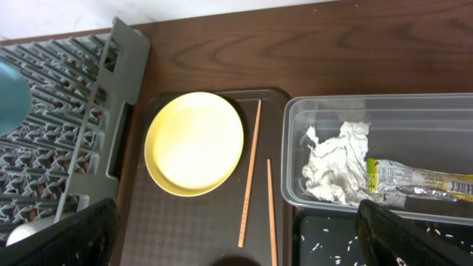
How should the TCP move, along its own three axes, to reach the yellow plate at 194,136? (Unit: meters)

Measured from the fingertips in the gripper's own frame, the yellow plate at 194,136 lies 0.074 m to the left, 0.117 m down and 0.320 m forward.

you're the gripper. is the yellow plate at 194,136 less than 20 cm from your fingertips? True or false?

False

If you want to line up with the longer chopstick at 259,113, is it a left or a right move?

Pretty sure it's right.

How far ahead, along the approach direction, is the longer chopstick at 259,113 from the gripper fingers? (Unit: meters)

I'd say 0.320 m.

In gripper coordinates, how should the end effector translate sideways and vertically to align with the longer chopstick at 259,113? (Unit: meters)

The gripper should go 0.040 m to the right and 0.072 m down.

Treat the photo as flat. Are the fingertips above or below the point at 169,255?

In the photo, the fingertips are above the point at 169,255.

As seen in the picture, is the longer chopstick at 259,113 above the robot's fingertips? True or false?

True.

